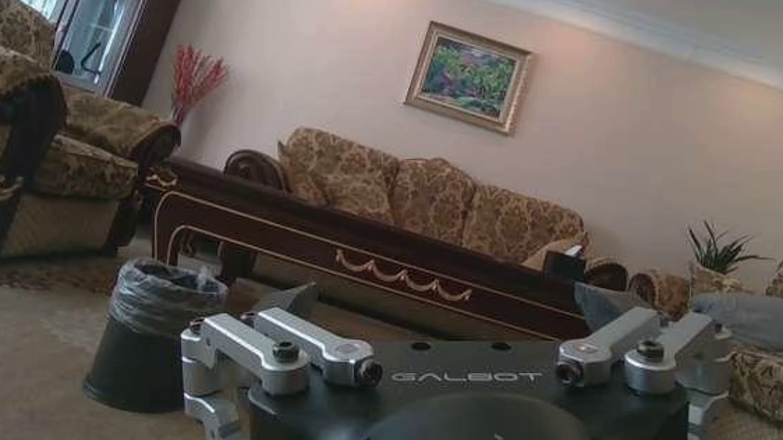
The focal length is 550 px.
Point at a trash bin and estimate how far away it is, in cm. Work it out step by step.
Location: (135, 375)
Opposite edges: (131, 411), (177, 268)
Apparent size = sqrt((177 - 131)^2 + (411 - 268)^2) = 150 px
Actual size ≈ 33.4 cm
Depth = focal length * actual size / apparent size = 550 * 33.4 / 150 = 122.5 cm
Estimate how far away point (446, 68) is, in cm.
399.8
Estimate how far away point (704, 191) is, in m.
3.946
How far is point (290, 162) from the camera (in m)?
3.149
